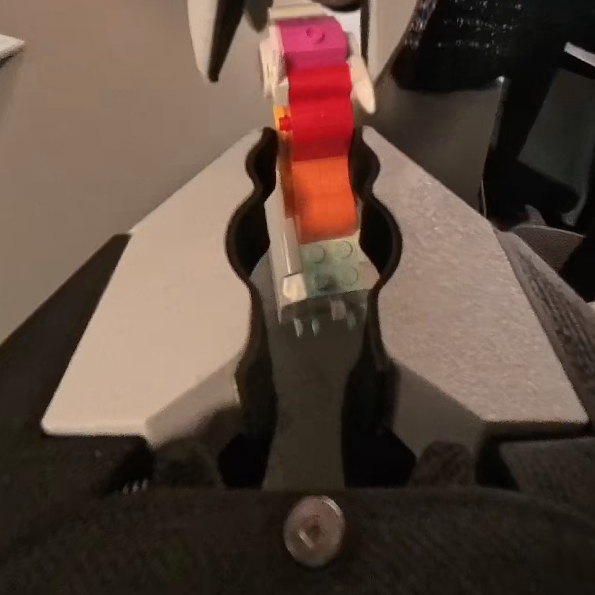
Can you tell how far the lego assembly at pixel x=317, y=122 is from the camera? Answer in centimetres. 12.1 centimetres, roughly.
Give the 3D distance separating point x=492, y=26 and the lego assembly at pixel x=317, y=122. Answer in centimetres. Looks like 23.1 centimetres.
Guess how far point x=431, y=394 is from the lens. Answer in centimetres. That's 7.1 centimetres.
How far away from the viewer does point x=312, y=471 sit? Answer in centimetres. 18.2 centimetres, roughly.
What's the depth to point x=158, y=26? Answer in centimetres. It's 28.8 centimetres away.
What is the distance between the camera and point x=507, y=176? Answer in centimetres. It's 79.6 centimetres away.
